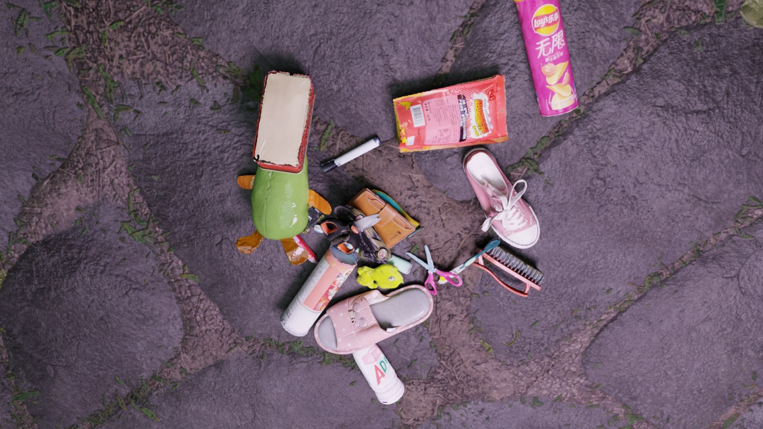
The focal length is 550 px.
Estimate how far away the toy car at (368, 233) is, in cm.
107.8
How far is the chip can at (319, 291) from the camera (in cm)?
116.9
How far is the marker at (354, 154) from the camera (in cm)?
106.5
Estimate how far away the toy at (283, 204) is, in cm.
105.6
